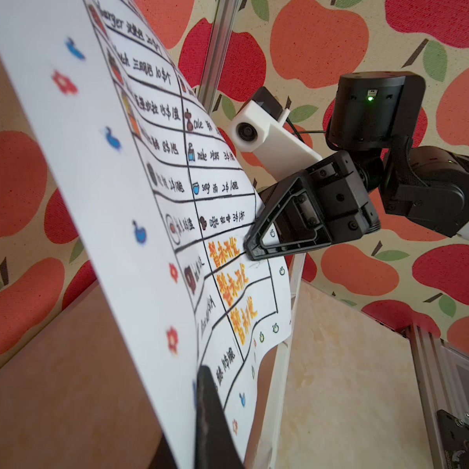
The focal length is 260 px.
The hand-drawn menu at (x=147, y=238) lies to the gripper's left.
